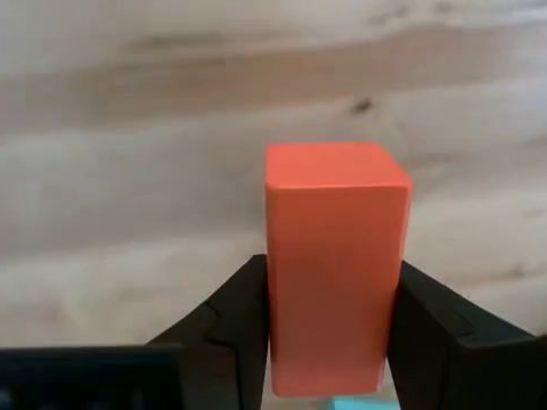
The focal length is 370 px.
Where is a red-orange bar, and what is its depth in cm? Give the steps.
Pixel: (337, 183)
Edge pixels: (269, 269), (399, 269)
Apparent size = 399 - 269 = 130 px
Actual size ~ 2.8 cm
Depth = focal length * actual size / apparent size = 370 * 2.8 / 130 = 8.0 cm
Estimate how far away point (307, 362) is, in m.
0.091
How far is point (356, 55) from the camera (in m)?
0.112
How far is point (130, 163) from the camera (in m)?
0.118
